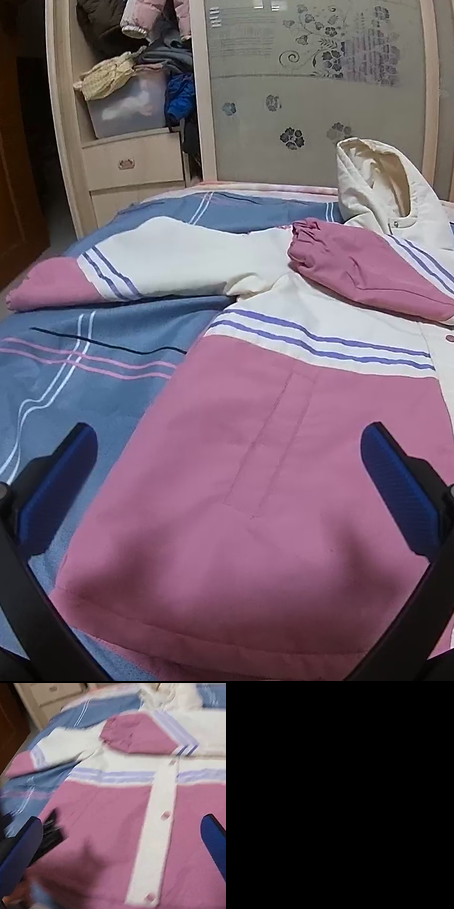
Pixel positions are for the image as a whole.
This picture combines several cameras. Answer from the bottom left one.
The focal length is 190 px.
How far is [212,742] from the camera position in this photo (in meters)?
0.417

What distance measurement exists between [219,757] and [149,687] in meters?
0.380

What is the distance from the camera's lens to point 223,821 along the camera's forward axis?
0.311m

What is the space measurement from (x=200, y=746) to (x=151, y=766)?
14.0cm

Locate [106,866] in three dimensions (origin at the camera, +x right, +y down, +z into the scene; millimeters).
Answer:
(-13, 133, 341)

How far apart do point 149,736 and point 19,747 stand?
2157 millimetres

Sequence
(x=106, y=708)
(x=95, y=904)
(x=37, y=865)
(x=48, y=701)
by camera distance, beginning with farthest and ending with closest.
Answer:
(x=48, y=701)
(x=106, y=708)
(x=37, y=865)
(x=95, y=904)

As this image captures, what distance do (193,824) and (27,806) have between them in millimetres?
463

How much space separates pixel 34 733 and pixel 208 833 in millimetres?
2600

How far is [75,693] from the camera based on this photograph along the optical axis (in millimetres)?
1236

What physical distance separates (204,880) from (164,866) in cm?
7.5

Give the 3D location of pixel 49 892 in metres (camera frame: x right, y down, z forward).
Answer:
(-0.132, 0.207, 0.348)

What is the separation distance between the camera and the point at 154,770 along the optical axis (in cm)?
47.0

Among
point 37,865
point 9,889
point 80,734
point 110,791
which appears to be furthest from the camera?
point 80,734

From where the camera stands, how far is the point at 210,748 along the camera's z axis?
0.417 metres

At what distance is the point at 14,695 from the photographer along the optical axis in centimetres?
201.4

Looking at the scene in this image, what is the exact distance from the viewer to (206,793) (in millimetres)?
366

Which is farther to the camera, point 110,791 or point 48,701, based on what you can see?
point 48,701

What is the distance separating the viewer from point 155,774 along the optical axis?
45.6 centimetres

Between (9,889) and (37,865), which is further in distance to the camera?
(37,865)

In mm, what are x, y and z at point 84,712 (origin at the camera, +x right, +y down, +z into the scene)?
(-146, -405, 863)

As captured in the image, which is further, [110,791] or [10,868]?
[110,791]

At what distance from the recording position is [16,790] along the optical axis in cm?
60.4
